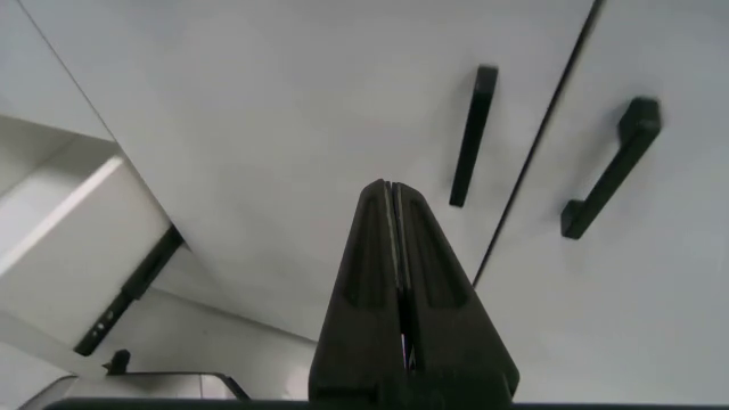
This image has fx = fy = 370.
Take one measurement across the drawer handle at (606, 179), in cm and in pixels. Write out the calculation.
Real span ≈ 9.2 cm
Edges: (570, 237), (655, 101)
Span in pixels = sqrt((655 - 570)^2 + (237 - 101)^2) = 160 px
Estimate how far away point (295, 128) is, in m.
0.308
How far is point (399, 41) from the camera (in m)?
0.220
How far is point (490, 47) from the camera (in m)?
0.203
